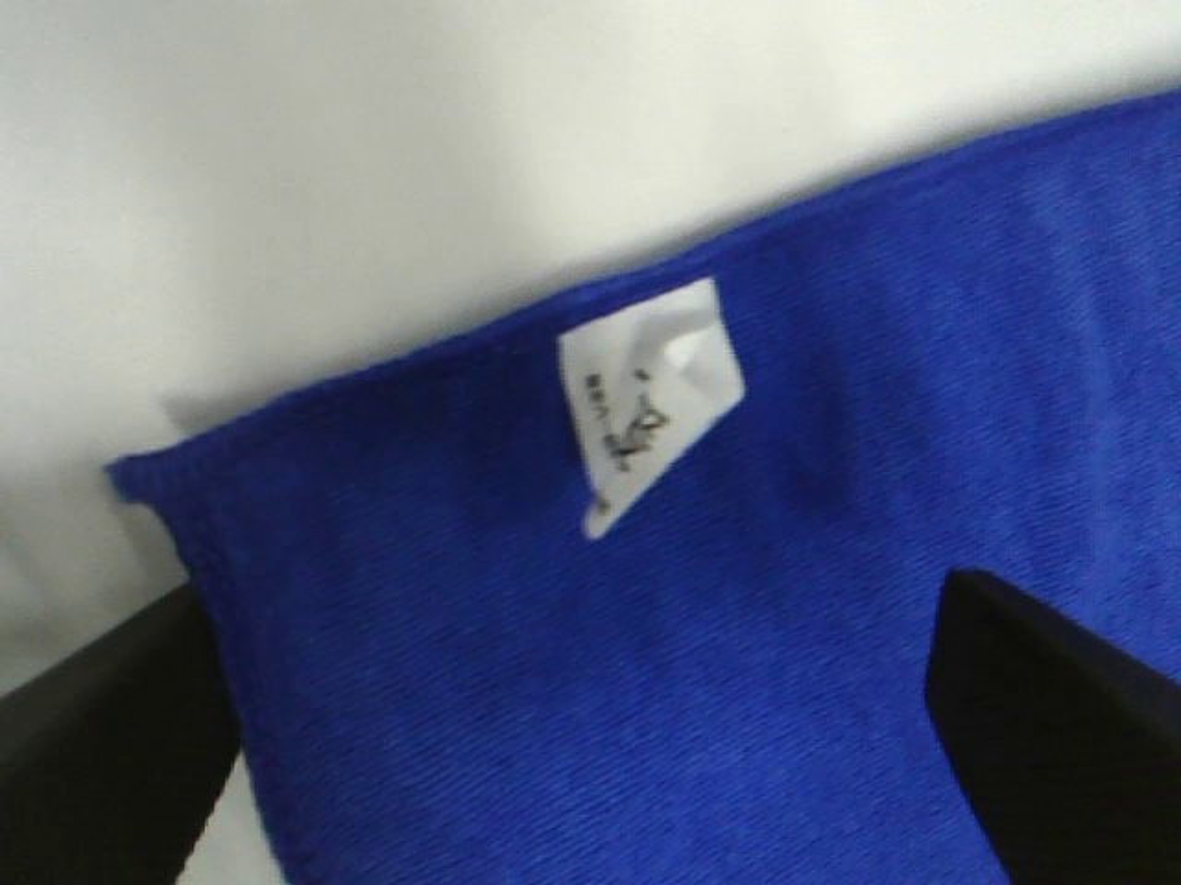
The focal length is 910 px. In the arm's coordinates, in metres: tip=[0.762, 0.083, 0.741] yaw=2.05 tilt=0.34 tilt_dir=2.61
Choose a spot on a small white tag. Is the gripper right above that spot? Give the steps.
Small white tag: pixel (644, 397)
Where the gripper would land: (562, 607)
Offset right in the image ≈ 0.009 m
Offset up in the image ≈ 0.032 m
Image right, in the arm's axes = (cos(yaw), sin(yaw)) = (cos(2.05), sin(2.05)) = (-0.461, 0.887)
Image up, in the arm's axes = (-sin(yaw), cos(yaw)) = (-0.887, -0.461)
Move = offset right × image right + offset up × image up = 0.009 × (-0.461, 0.887) + 0.032 × (-0.887, -0.461) = (-0.033, -0.007) m
Goal = tip + move = (0.762, 0.083) + (-0.033, -0.007) = (0.729, 0.076) m
Length of the move = √((-0.033)² + (-0.007)²) = 0.034 m
Lined up (within 0.02 m)? 0.034 ≥ 0.02, so no
